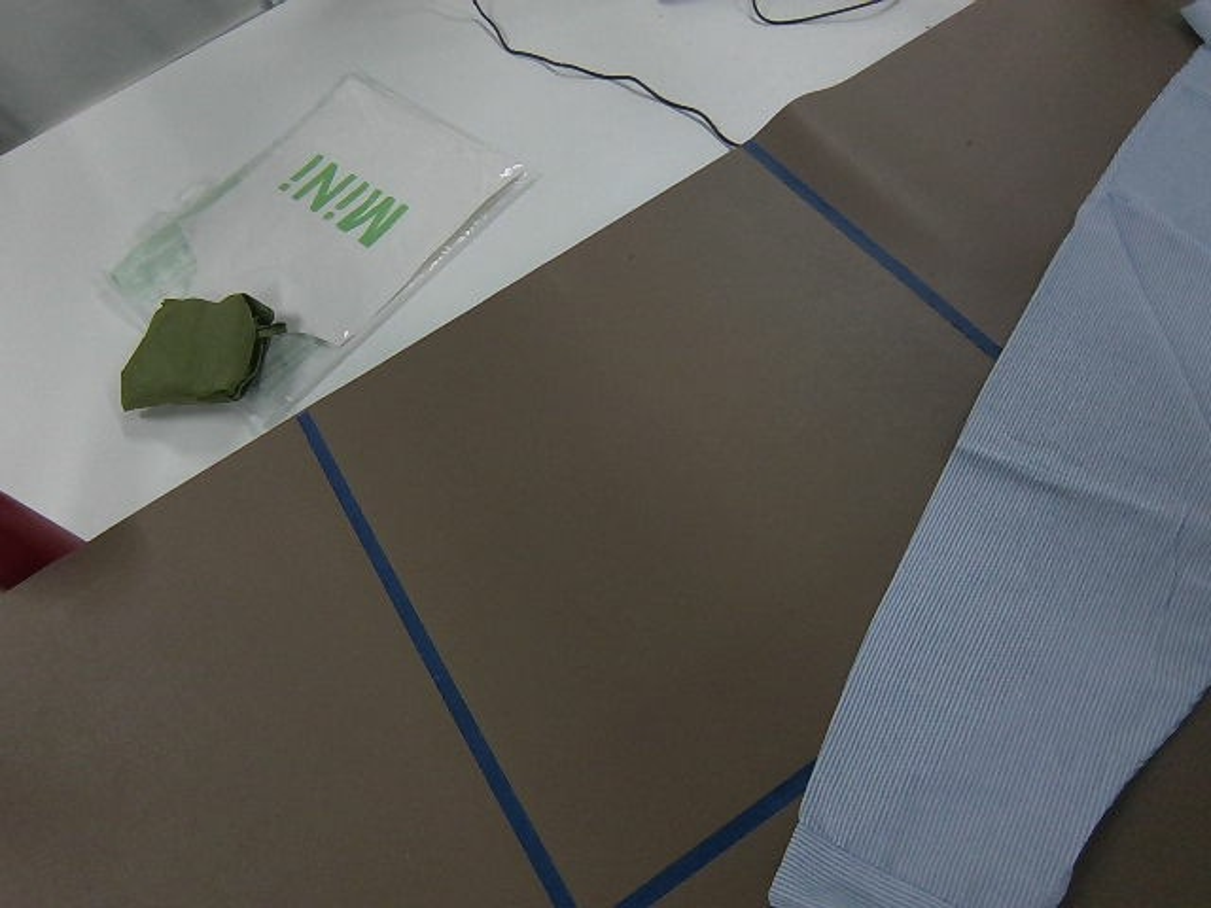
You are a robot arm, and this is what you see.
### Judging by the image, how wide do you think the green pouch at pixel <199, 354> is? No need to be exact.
Around 0.13m.

